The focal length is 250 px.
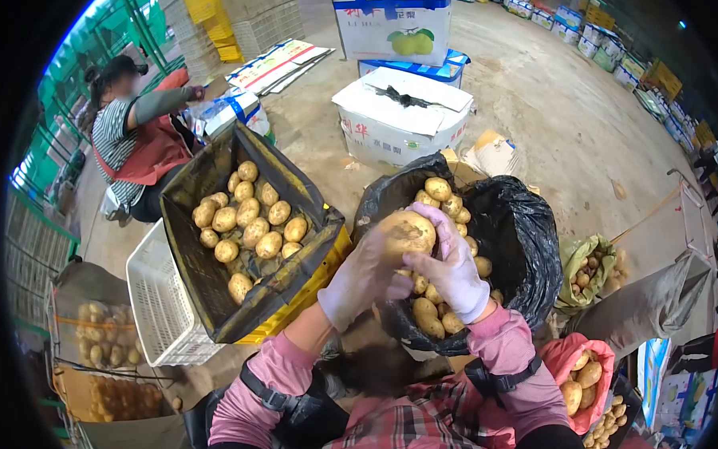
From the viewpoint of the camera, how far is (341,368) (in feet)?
2.48

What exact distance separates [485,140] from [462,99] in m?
0.28

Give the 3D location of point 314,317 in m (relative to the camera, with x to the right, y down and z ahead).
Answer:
(-0.058, 0.117, 0.293)

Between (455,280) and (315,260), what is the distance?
29.3 cm

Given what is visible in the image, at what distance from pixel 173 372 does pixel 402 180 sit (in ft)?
4.44

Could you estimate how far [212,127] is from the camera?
2.855 ft

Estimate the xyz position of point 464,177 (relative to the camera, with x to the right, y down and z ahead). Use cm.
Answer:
(31.0, -14.6, 67.5)

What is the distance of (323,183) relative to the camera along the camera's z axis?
3.649ft

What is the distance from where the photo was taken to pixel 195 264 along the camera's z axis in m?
0.59

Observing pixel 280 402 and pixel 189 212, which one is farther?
pixel 189 212

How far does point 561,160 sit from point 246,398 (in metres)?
1.69

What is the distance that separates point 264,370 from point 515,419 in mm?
372

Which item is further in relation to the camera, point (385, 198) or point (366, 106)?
point (366, 106)

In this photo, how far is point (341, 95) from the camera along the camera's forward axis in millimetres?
864

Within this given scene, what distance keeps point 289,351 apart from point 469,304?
0.24 meters

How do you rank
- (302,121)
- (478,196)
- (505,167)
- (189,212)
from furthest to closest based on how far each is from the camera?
(302,121) → (189,212) → (478,196) → (505,167)

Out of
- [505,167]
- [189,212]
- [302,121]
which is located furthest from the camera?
[302,121]

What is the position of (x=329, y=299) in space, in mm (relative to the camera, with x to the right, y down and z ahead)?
(-38, 92, 294)

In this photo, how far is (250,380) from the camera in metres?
0.26

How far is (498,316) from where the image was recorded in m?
0.26

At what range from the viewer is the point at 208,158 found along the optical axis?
72.9 cm

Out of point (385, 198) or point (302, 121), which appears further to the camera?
point (302, 121)

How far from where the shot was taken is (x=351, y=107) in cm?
81.8
